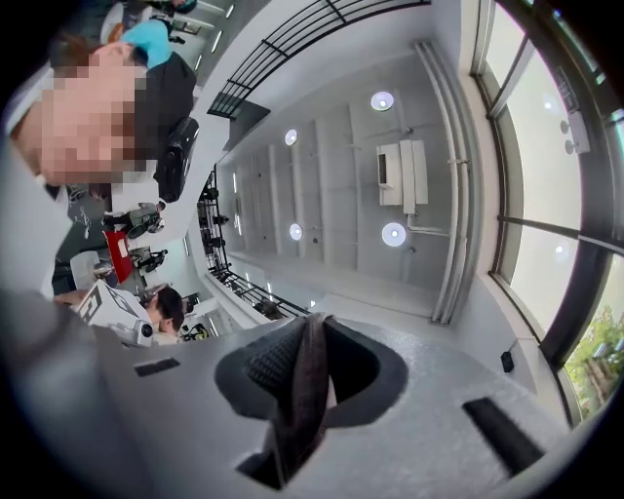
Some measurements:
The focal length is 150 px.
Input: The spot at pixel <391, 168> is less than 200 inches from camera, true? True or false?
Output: true
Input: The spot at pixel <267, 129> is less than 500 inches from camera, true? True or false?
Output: true
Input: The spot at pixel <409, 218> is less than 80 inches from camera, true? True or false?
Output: false
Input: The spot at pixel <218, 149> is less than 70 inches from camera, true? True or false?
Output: false
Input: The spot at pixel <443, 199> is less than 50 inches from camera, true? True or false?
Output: false
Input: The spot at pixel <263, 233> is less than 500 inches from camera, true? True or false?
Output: true
